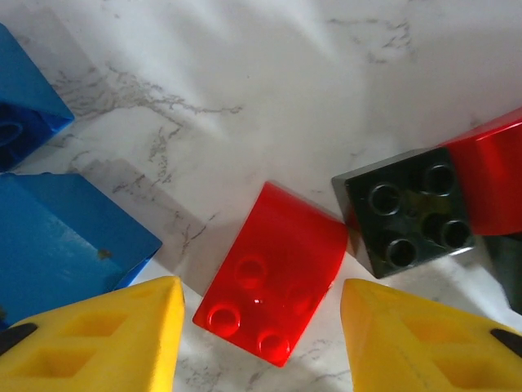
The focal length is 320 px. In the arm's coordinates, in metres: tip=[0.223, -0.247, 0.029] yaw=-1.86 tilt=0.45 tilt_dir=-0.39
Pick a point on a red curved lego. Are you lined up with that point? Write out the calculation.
Red curved lego: at (268, 274)
Where the gripper would land: (262, 294)
Error right in the image ≈ 0.002 m
Error up in the image ≈ 0.008 m
Image right, in the arm's axes = (cos(yaw), sin(yaw)) = (cos(-1.86), sin(-1.86)) = (-0.285, -0.958)
Image up, in the arm's axes = (-sin(yaw), cos(yaw)) = (0.958, -0.285)
Move = error right · image right + error up · image up = 0.002 · (-0.285, -0.958) + 0.008 · (0.958, -0.285) = (0.007, -0.004) m
New position = tip + move = (0.223, -0.247) + (0.007, -0.004) = (0.230, -0.251) m
Length of the move = √(0.007² + (-0.004)²) = 0.008 m
Lined up (within 0.02 m)? 0.008 < 0.02, so yes
